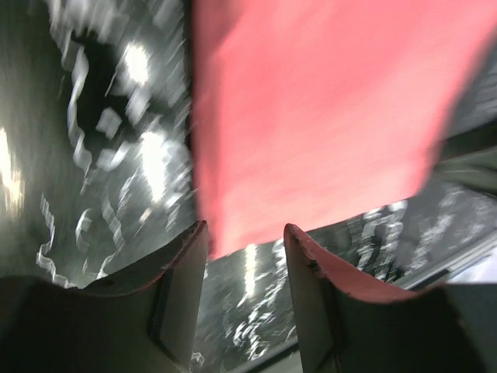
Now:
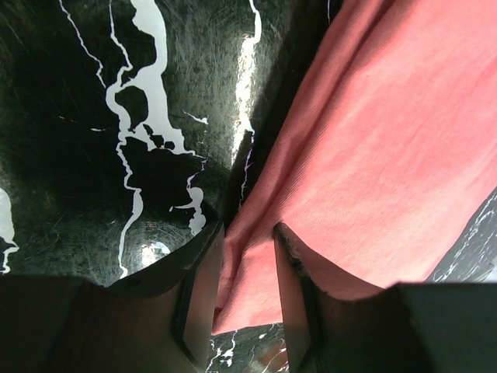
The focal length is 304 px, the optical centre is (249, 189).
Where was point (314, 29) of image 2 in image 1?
out of view
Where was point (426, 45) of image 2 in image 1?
out of view
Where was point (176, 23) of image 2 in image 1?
out of view
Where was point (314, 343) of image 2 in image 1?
on the gripper
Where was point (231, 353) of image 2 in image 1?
hidden
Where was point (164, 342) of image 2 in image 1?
on the gripper
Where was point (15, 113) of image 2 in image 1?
out of view
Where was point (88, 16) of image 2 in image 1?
out of view
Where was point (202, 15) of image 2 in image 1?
out of view
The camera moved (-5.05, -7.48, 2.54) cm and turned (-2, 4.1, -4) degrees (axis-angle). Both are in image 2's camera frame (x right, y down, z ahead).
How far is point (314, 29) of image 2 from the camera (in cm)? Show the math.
In image 1: out of view, so can't triangulate
Depth ≈ 12.1 cm
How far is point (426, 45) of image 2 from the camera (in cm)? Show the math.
In image 1: out of view, so can't triangulate
Depth ≈ 12.3 cm
